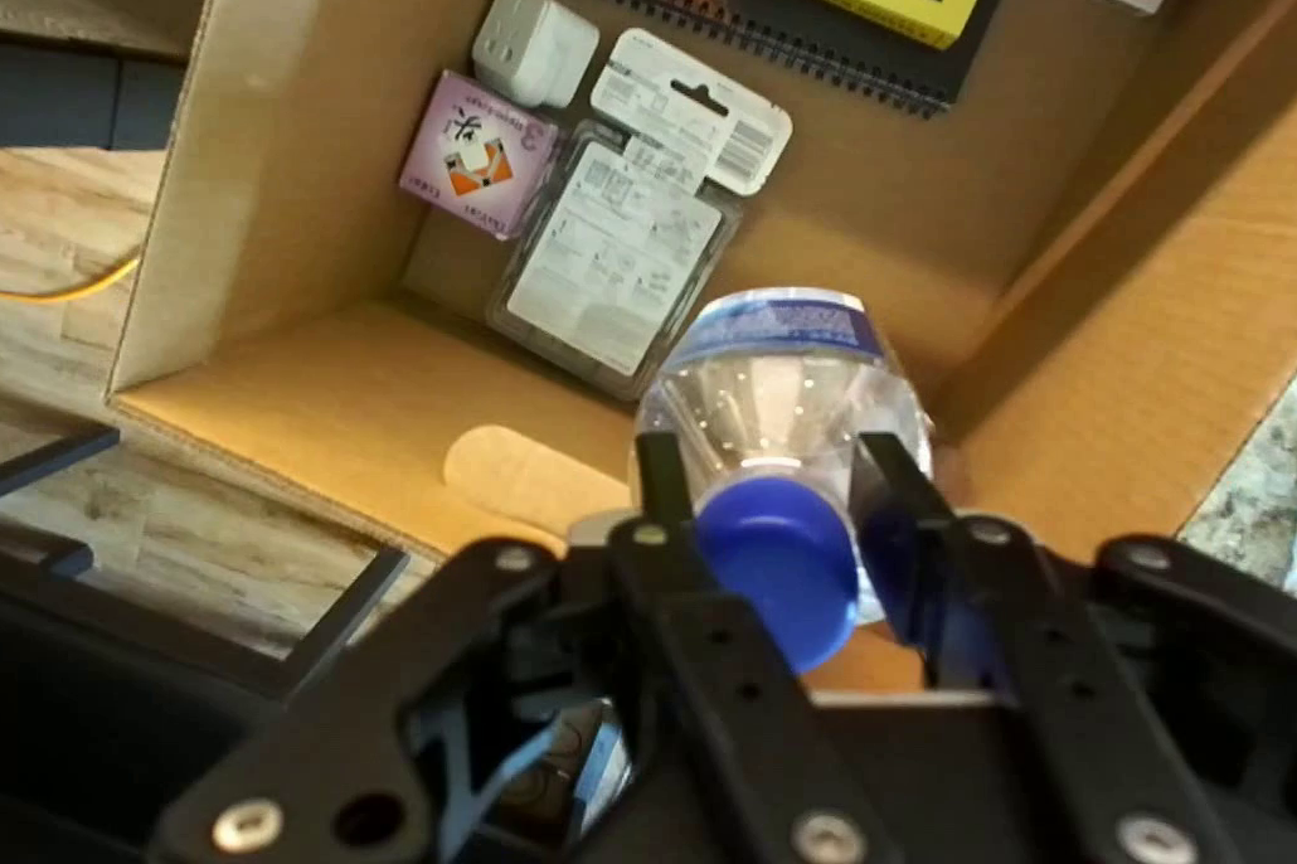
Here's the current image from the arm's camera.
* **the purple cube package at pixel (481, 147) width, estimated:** 2.6 inches.
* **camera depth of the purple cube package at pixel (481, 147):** 17.7 inches.
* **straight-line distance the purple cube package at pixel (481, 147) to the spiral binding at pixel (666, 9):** 4.8 inches.
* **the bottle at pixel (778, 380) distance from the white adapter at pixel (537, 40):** 12.1 inches.
